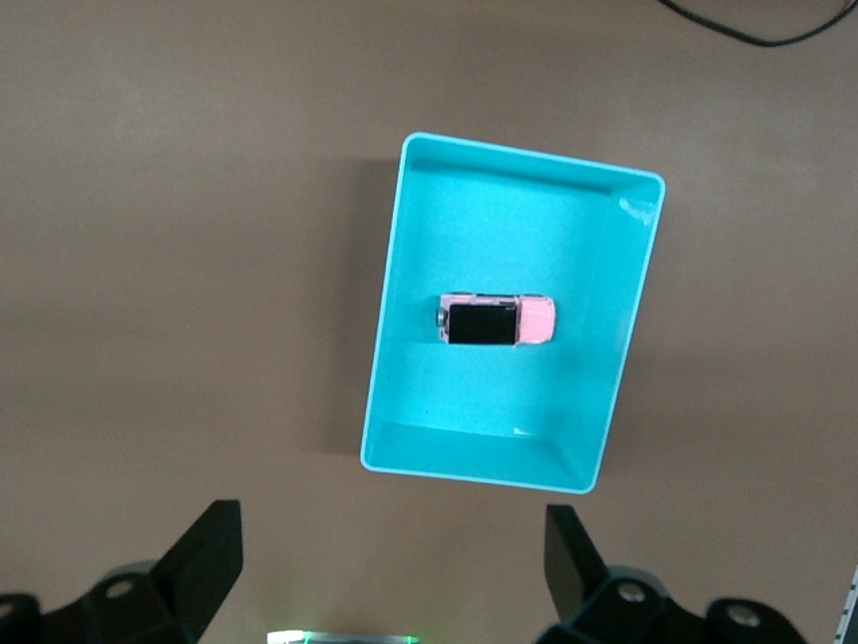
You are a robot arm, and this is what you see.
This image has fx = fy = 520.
Wrist camera up/down from the tool axis toward the jeep at (498,319) ... Up
end effector advance needed to reach the jeep at (498,319) ... 384 mm
gap fingertips the bin at (468,450) ... 412 mm
lateral correction for the jeep at (498,319) ... Right
